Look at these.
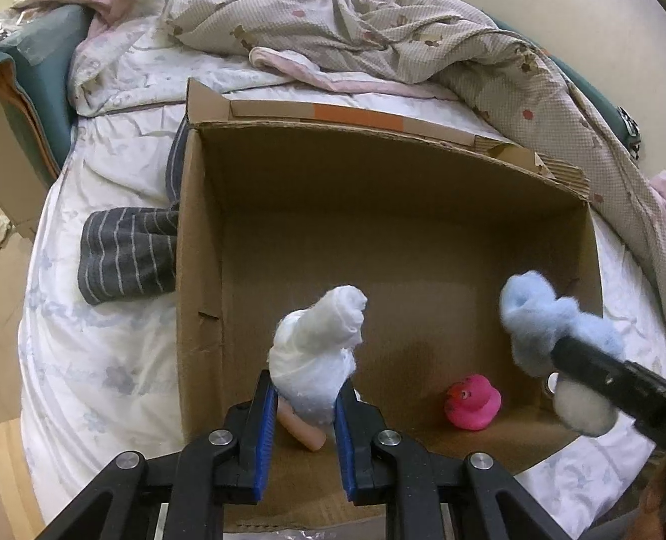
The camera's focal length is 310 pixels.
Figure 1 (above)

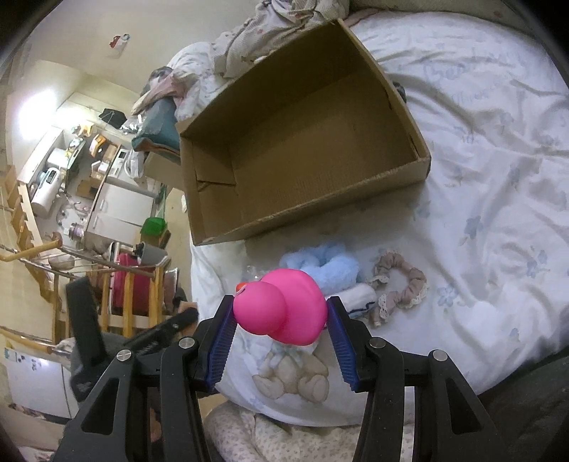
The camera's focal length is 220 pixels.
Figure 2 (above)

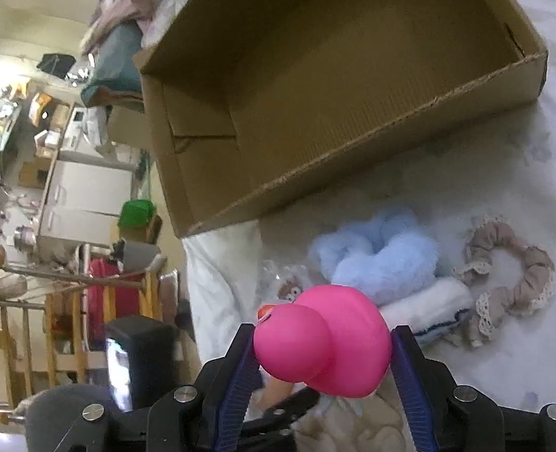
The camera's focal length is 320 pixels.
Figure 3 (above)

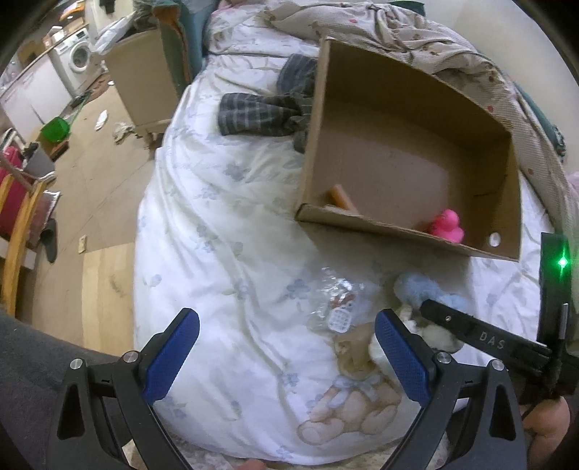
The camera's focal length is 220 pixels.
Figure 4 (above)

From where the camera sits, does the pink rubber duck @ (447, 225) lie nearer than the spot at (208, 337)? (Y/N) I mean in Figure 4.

N.

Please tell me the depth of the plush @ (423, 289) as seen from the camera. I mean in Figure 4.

177 mm or so.

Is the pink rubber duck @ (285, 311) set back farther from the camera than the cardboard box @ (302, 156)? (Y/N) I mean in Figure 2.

N.

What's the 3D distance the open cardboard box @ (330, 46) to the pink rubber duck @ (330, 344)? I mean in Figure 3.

Looks like 247 mm.

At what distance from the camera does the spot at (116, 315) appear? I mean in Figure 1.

Roughly 208 mm.

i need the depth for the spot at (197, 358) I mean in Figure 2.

It's roughly 70 mm from the lens.

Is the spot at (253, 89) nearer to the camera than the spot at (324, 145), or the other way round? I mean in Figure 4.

Pretty sure it's the spot at (324, 145).

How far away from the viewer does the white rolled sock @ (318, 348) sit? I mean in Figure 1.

Estimated at 99 mm.

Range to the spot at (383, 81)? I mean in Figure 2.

137 mm, roughly.

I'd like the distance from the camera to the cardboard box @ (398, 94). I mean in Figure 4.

204 mm from the camera.

